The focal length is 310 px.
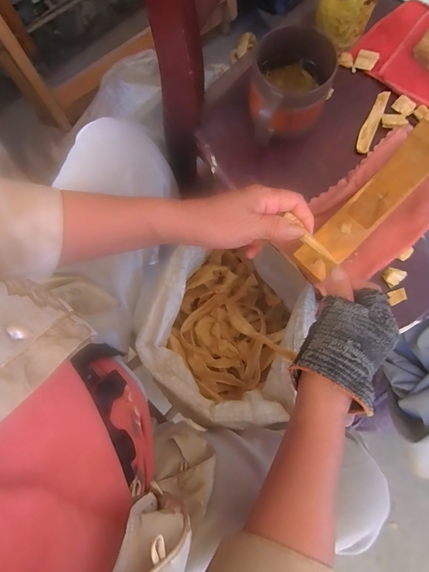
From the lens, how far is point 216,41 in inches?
36.08

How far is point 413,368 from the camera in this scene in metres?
0.54

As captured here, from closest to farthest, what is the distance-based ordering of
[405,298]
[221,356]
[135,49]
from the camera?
1. [405,298]
2. [221,356]
3. [135,49]

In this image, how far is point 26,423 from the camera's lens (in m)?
0.19

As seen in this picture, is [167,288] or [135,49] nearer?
[167,288]

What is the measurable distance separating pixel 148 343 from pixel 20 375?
25.9 centimetres

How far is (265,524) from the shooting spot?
246mm

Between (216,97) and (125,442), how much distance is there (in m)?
0.45

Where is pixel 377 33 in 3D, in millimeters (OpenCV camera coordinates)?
(229, -355, 436)

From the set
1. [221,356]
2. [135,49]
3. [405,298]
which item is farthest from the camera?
[135,49]

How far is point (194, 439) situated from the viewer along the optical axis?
0.38m

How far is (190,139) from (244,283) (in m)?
0.26

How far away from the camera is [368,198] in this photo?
0.32m

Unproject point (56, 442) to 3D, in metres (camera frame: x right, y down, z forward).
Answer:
(-0.107, 0.106, 0.211)

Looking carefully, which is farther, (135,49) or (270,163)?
(135,49)

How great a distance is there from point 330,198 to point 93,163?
30.6 cm

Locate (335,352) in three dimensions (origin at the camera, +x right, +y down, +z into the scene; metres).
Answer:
(0.097, 0.053, 0.248)

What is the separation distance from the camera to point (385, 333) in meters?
0.25

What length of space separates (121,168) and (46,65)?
2.520 feet

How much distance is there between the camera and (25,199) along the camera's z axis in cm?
27.1

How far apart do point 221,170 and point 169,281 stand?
16.7cm

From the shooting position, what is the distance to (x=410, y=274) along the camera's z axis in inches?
14.83

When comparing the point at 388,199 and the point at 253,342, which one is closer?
the point at 388,199
